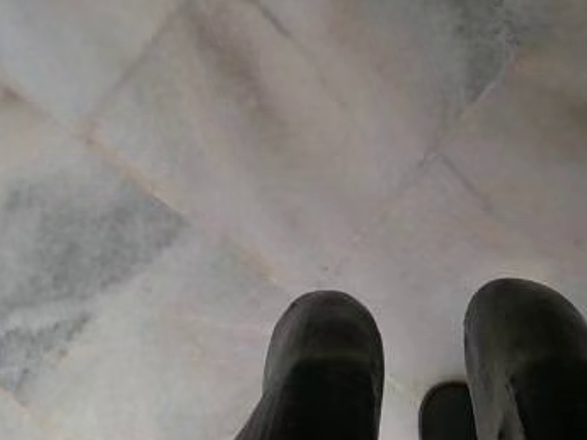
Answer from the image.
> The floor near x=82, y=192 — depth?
27.9 inches
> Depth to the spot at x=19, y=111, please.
28.6 inches
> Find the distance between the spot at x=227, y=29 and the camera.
27.4 inches
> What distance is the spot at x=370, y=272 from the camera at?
25.6 inches
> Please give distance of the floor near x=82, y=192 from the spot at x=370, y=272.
11.4 inches
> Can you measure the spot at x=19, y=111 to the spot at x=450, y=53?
16.6 inches
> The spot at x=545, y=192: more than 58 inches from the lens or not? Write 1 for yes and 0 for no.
0
